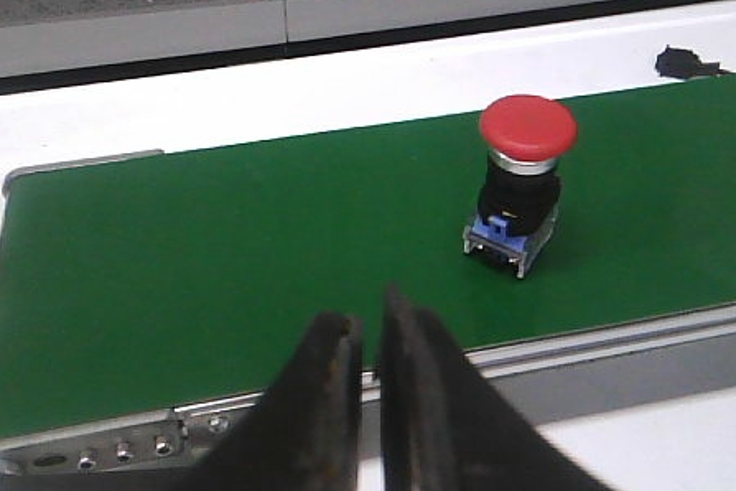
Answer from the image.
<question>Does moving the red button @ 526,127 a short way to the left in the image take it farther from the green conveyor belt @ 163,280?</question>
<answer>no</answer>
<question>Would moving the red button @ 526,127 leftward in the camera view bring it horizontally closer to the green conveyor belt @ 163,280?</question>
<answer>yes</answer>
